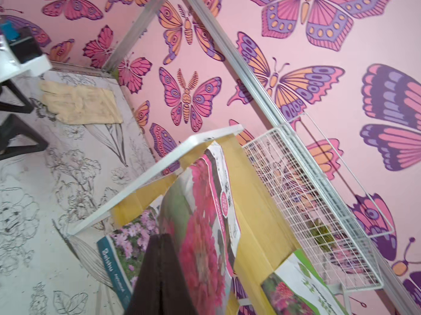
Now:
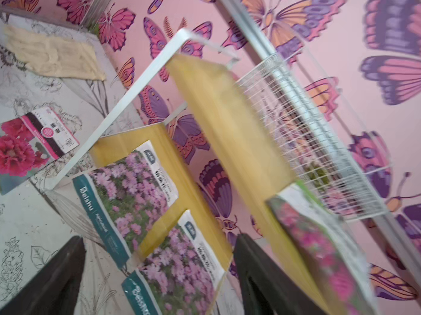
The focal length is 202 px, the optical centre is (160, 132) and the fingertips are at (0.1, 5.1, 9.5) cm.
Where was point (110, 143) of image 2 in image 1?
[127, 201]
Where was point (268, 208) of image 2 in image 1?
[263, 291]
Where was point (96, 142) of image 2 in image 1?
[116, 204]
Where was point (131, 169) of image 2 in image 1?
[145, 226]
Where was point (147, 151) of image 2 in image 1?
[159, 207]
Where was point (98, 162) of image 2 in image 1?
[117, 220]
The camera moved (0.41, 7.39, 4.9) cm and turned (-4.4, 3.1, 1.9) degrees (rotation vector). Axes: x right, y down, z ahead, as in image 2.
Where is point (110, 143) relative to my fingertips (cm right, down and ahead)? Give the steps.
Same point in image 1: (127, 201)
Lens distortion: small, but non-square pixels can throw off triangulation
Depth: about 32.2 cm
Right of the camera: about -7.9 cm
Down from the camera: about 1.6 cm
Offset = (right, down, depth) - fingertips = (-7.9, 1.6, 32.2) - (0.1, 5.1, 9.5) = (-8.0, -3.5, 22.7) cm
If I closed now, would that point be between the fingertips? no
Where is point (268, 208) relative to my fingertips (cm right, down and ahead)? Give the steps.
Same point in image 1: (263, 291)
Lens distortion: small, but non-square pixels can throw off triangulation
Depth: about 18.7 cm
Right of the camera: about 10.1 cm
Down from the camera: about 6.5 cm
Offset = (right, down, depth) - fingertips = (10.1, 6.5, 18.7) - (0.1, 5.1, 9.5) = (10.0, 1.4, 9.2) cm
If I closed now, would that point be between the fingertips? no
